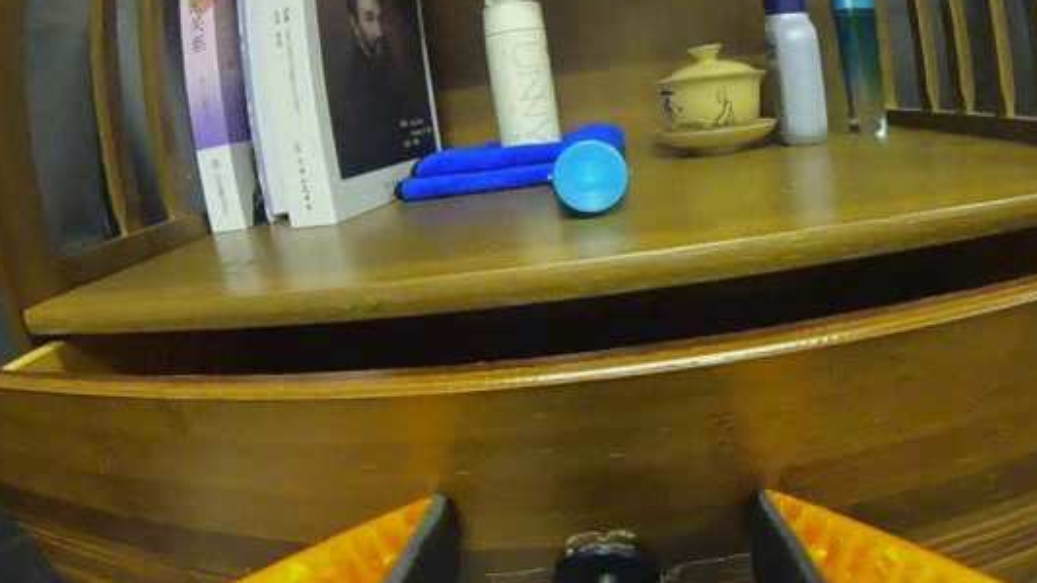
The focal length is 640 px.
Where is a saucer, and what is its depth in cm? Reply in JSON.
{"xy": [711, 138], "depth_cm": 41.3}
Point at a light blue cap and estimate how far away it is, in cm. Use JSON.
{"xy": [591, 173], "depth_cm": 27.2}
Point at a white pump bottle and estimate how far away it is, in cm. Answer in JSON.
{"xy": [513, 18], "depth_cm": 41.0}
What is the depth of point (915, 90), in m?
0.46
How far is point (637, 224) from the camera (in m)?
0.24
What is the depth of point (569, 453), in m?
0.14
